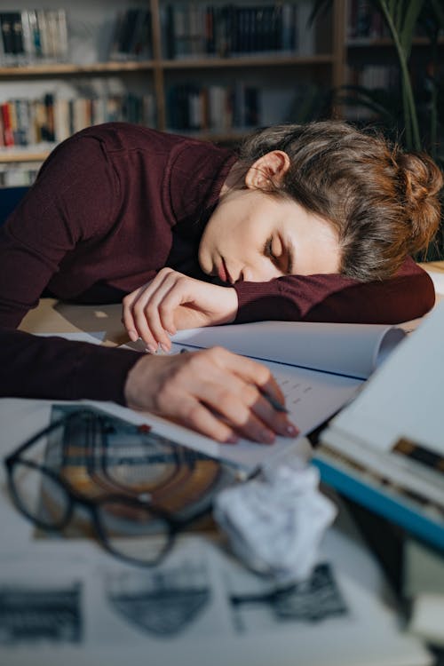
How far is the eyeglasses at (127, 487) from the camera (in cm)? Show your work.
Edge pixels: (16, 448), (203, 517)
Physical span ≈ 15.4 cm
Apparent span = √((203 - 16)² + (517 - 448)²) = 199 px
Focal length ≈ 590 px
Distance from the camera = focal length × physical span / apparent span = 590 × 15.4 / 199 = 45.7 cm
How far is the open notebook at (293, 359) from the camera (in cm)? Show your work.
Edge pixels: (173, 337), (404, 335)
Physical span ≈ 27.1 cm
Apparent span = √((404 - 173)² + (337 - 335)²) = 231 px
Distance from the camera = focal length × physical span / apparent span = 590 × 27.1 / 231 = 69.2 cm
